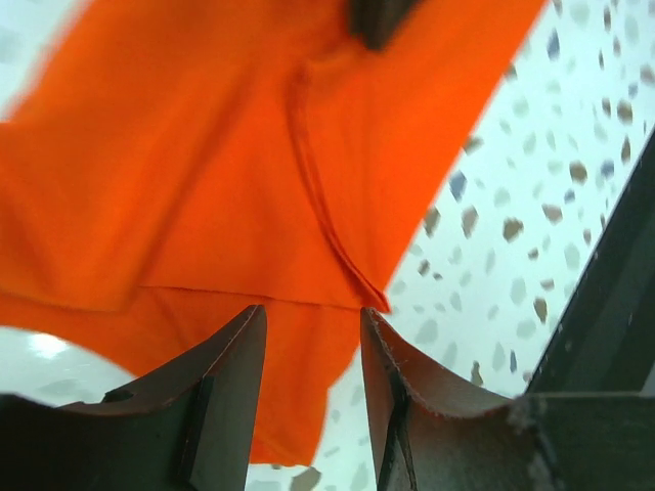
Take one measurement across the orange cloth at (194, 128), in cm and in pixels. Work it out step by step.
Physical size: about 21.4 cm
Edges: (53, 57), (410, 237)
Apparent size = sqrt((410 - 53)^2 + (237 - 57)^2) = 400 px
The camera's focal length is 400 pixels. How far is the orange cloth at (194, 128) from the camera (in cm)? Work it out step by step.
Distance = focal length * physical size / apparent size = 400 * 21.4 / 400 = 21.4 cm
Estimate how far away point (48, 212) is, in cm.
19.1
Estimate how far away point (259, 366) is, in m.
0.132
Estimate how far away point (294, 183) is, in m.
0.224
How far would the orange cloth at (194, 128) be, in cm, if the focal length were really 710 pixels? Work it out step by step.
Distance = focal length * physical size / apparent size = 710 * 21.4 / 400 = 38.0 cm
